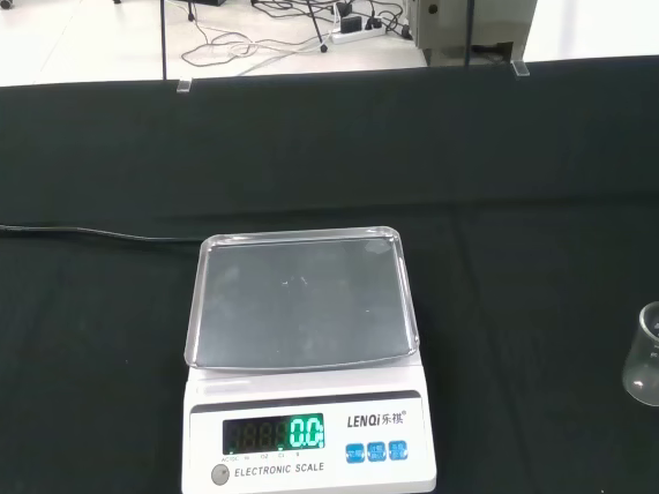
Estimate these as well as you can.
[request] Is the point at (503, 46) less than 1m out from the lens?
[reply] No.
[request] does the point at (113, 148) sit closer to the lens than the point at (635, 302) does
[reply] No.
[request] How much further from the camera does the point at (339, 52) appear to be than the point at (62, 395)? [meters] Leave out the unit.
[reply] 1.932
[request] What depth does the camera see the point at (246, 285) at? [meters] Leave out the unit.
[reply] 0.617
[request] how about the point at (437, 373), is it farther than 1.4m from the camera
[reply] No.
